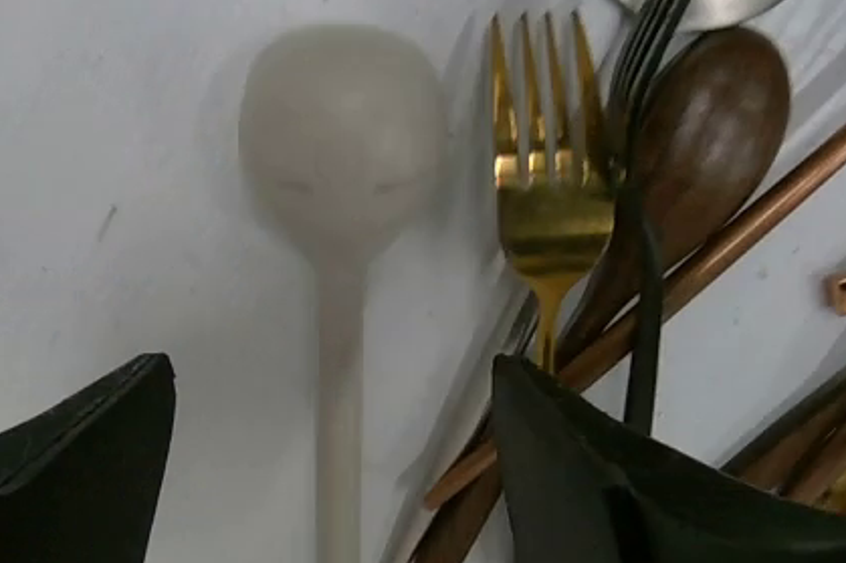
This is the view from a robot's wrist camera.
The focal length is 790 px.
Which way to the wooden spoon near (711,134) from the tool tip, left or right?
Confirmed: right.
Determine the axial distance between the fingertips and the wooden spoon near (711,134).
0.050 m forward.
